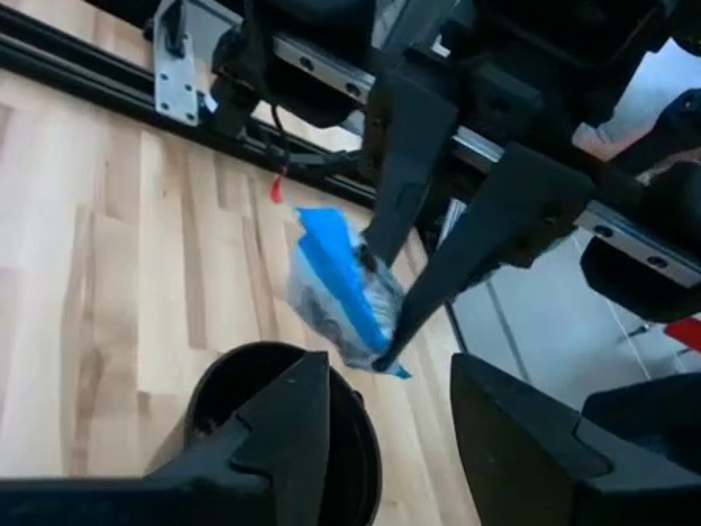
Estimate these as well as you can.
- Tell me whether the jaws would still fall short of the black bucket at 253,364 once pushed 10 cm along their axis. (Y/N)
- Y
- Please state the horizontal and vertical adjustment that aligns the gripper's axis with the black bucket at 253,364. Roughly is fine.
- 0.08 m left and 0.12 m down
